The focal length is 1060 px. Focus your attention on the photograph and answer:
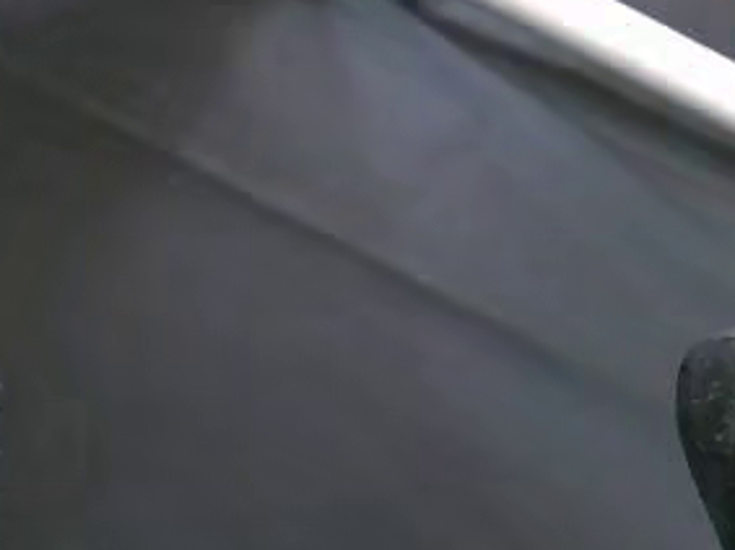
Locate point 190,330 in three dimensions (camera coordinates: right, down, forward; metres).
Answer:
(-0.045, 0.014, 0.269)

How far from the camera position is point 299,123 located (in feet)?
1.305

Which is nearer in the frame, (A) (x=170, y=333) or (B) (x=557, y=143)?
(A) (x=170, y=333)

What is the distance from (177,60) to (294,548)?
0.801 feet

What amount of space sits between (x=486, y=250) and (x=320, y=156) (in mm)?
69

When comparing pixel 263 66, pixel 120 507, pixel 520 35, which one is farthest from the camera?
pixel 520 35

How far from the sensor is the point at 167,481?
0.724 feet

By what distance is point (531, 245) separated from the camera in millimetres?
376

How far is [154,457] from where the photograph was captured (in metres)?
0.225

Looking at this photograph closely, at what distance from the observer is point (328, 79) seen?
44.2 cm

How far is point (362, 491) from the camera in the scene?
0.240 metres

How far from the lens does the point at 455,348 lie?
0.303 metres

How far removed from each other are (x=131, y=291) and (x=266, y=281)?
0.042 meters

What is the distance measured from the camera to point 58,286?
26.3 cm

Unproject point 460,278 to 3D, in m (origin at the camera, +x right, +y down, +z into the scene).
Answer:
(0.029, 0.001, 0.339)

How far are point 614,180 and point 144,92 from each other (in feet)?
0.654

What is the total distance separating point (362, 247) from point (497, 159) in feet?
0.384

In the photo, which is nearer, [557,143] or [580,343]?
[580,343]

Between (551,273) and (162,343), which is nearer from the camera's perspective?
(162,343)

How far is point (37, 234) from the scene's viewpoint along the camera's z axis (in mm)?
280

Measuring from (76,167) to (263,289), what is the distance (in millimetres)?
73

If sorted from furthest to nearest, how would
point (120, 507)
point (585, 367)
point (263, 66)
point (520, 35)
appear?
point (520, 35) → point (263, 66) → point (585, 367) → point (120, 507)

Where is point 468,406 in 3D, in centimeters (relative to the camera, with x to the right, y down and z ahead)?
(2.6, 3.4, 28.2)
